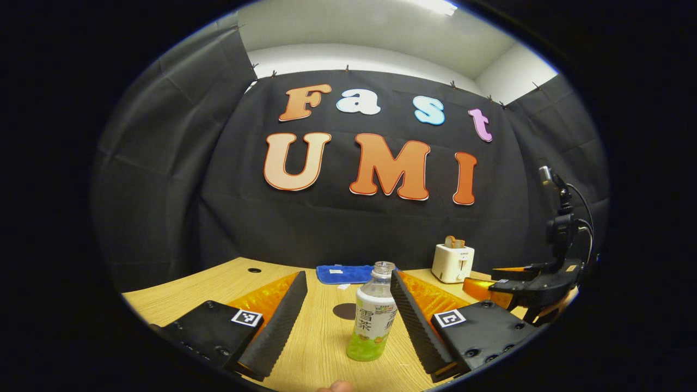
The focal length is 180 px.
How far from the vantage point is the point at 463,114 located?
0.712 m

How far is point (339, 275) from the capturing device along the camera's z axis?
22.67 inches

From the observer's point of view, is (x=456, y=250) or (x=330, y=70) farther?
(x=330, y=70)

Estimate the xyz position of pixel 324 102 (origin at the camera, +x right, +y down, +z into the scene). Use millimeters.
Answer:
(-114, -516, 706)

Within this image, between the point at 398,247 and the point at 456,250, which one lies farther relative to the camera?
the point at 398,247

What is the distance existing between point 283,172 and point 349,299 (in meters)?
0.566

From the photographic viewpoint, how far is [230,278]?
0.403 metres

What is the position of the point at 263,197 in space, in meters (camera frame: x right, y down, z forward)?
(-0.342, -0.006, 0.639)

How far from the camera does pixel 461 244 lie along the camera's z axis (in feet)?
1.714

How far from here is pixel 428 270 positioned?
0.616m

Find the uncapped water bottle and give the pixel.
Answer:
(373,318)

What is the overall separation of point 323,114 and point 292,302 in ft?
2.618

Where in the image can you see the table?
(321, 337)

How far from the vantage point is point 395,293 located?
11.5 cm

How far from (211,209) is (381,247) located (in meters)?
0.778

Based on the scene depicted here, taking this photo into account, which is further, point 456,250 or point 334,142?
point 334,142

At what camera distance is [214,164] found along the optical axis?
2.157 feet

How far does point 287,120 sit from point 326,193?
44.9 centimetres

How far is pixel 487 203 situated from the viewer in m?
0.664
